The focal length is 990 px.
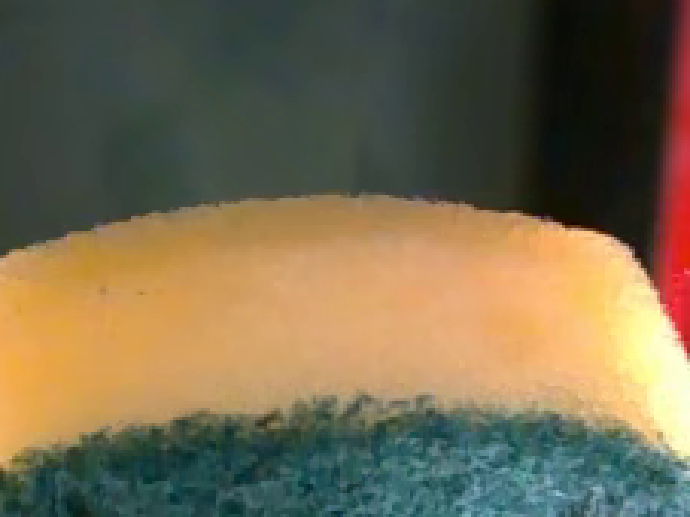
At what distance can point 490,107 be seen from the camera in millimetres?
172

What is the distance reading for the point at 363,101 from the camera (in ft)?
0.557

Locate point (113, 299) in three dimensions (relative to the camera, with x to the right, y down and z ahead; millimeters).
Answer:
(-17, 3, 72)

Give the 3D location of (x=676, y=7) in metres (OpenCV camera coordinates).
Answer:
(0.044, -0.033, 0.137)

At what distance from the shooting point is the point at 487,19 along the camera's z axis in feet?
0.552

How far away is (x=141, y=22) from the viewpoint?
0.164 m

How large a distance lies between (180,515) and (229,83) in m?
0.110

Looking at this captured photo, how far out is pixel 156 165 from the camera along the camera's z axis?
0.169 meters

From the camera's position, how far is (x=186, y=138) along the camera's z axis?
16.9 cm

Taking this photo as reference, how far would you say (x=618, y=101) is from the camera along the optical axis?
15.2 centimetres

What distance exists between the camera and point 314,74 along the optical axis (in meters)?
0.168

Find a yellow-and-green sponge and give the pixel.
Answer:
(314,451)
